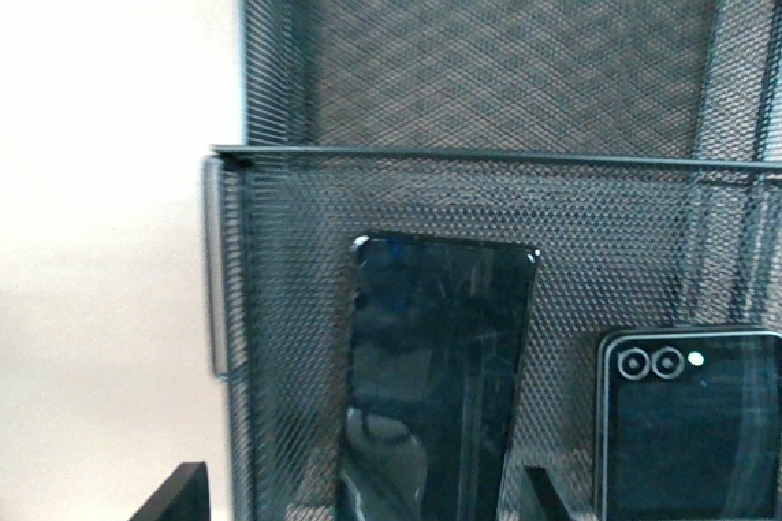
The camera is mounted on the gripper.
Aiming the tool tip at the black flip phone near [691, 397] without moving forward requires 125 mm to the right and 11 mm up.
Depth-wise, along the approach, the black flip phone near [691, 397] lies in front of the fingers by 44 mm.
